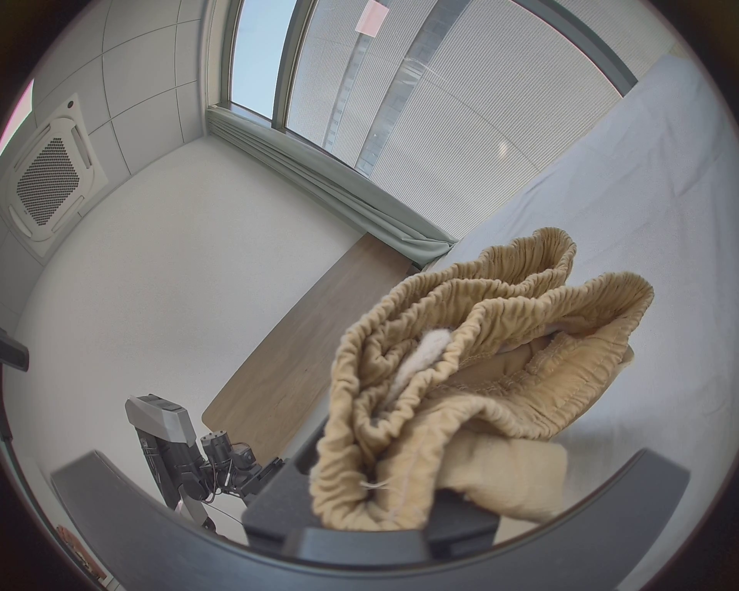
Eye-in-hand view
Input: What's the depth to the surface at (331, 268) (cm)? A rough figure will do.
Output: It's about 117 cm away.
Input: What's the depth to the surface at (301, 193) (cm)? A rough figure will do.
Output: It's about 137 cm away.
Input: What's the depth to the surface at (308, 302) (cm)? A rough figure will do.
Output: It's about 105 cm away.
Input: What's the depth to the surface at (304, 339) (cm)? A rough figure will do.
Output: It's about 96 cm away.
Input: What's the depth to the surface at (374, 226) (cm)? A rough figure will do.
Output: It's about 124 cm away.
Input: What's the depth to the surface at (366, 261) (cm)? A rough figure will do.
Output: It's about 127 cm away.
